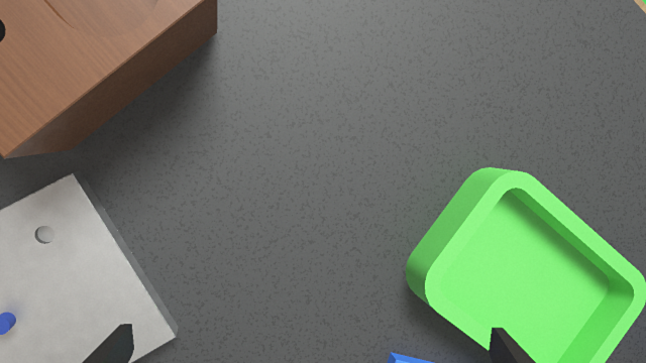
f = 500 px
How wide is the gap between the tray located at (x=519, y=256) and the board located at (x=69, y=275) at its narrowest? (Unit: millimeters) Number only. 118
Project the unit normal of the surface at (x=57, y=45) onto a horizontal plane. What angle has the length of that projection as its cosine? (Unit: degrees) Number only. 90
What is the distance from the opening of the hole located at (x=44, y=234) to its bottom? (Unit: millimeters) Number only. 4
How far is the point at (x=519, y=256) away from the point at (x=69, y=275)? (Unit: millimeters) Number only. 222
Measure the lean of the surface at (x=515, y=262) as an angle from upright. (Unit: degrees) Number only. 90
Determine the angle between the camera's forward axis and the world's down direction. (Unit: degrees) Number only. 13
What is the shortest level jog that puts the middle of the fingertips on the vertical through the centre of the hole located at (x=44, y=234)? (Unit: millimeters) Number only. 98
